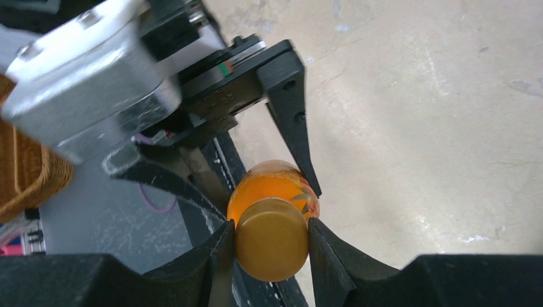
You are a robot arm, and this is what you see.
How far away is the small squat orange bottle from the hand's fingertips? A rough figure will do.
My estimate: 17 mm.
How far apart are the jaw tips and the orange-brown cap? A rough figure will do.
The fingertips are 19 mm from the orange-brown cap.
